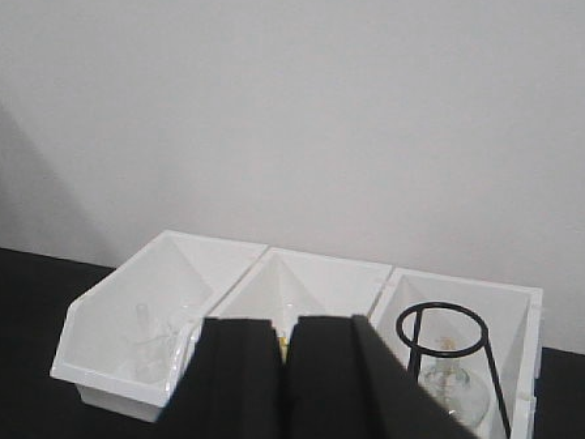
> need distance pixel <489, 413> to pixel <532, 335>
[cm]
Estimated: 8.8cm.
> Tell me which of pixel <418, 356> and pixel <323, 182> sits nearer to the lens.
Pixel <418, 356> is nearer the lens.
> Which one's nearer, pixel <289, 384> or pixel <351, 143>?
Should be pixel <289, 384>.
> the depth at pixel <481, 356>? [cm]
62.3cm, roughly.
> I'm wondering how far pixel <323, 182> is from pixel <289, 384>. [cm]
About 70.4cm.
